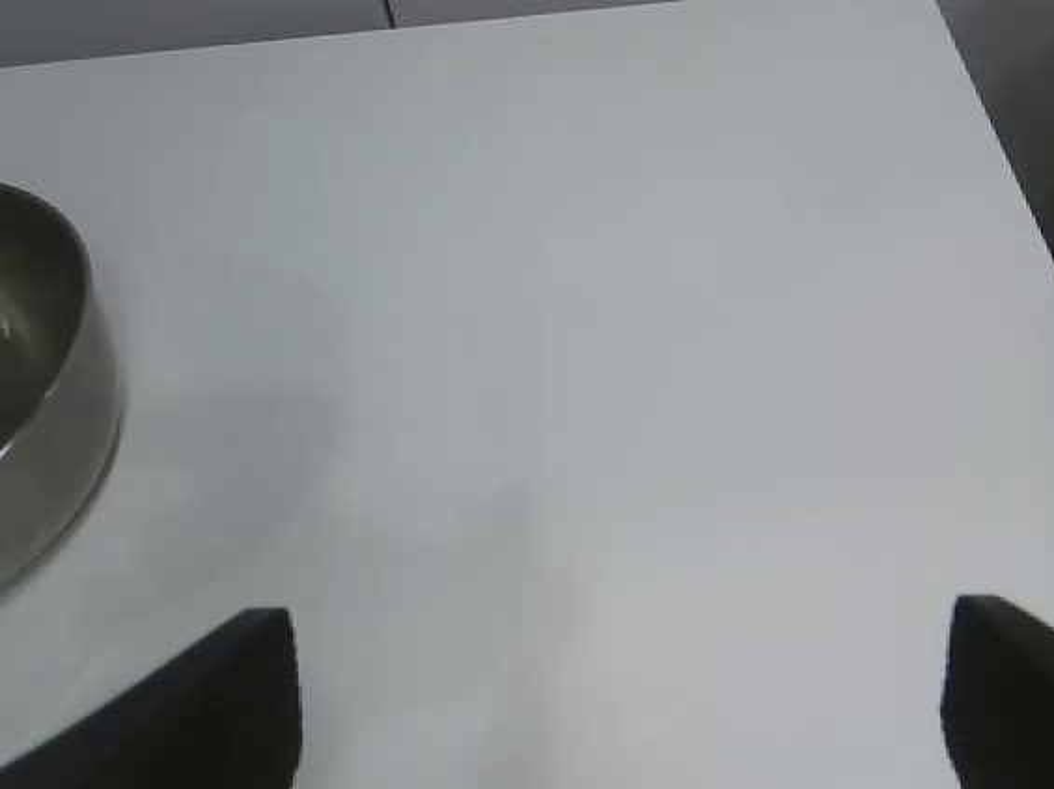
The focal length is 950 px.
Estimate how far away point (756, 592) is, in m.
0.350
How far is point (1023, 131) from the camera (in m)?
0.694
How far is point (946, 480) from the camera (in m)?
0.378
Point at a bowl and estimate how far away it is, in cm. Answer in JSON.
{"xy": [60, 377], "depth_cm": 33.8}
